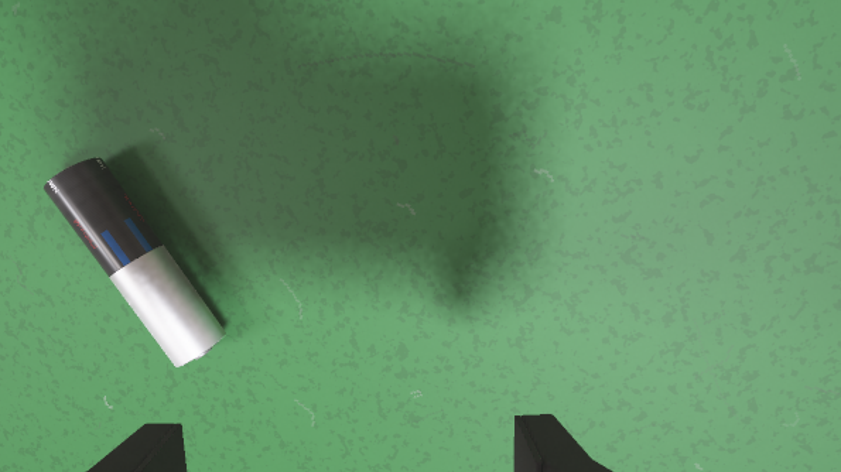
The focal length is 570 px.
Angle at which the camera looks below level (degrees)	74
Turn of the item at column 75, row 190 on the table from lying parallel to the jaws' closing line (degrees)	60
